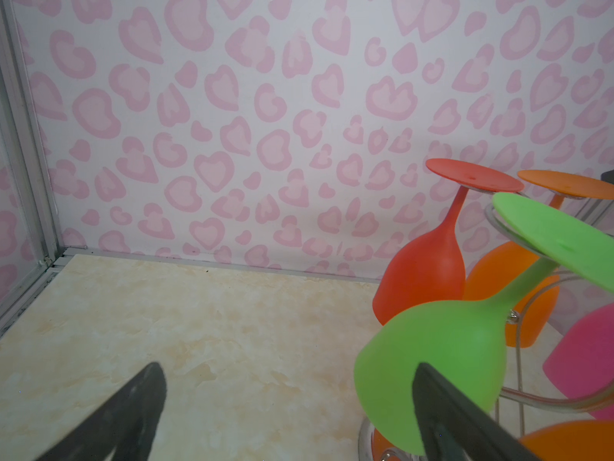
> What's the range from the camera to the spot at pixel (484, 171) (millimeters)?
Approx. 255 millimeters
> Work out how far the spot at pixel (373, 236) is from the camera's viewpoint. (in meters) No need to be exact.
Approx. 0.63 meters
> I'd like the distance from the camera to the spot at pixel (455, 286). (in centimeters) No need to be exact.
Approx. 27 centimeters
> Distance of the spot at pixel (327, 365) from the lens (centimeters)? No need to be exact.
Approx. 42 centimeters
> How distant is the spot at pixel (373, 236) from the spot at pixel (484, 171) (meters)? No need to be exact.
Approx. 0.38 meters
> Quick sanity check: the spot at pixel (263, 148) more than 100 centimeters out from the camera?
No
